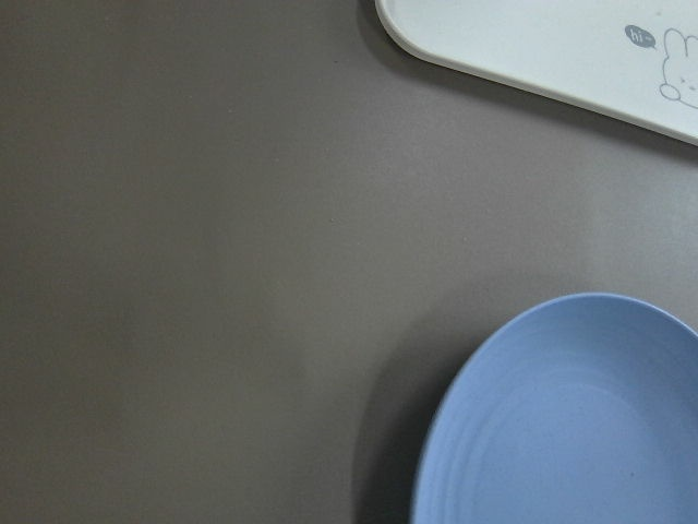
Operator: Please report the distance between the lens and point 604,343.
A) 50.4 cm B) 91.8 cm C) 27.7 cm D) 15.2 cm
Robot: C) 27.7 cm
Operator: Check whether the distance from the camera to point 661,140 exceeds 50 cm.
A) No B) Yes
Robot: A) No
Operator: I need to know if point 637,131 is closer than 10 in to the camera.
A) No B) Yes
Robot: A) No
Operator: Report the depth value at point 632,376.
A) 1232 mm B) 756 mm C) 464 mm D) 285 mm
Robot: D) 285 mm
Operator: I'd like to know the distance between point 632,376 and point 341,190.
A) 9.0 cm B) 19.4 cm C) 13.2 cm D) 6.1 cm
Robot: B) 19.4 cm
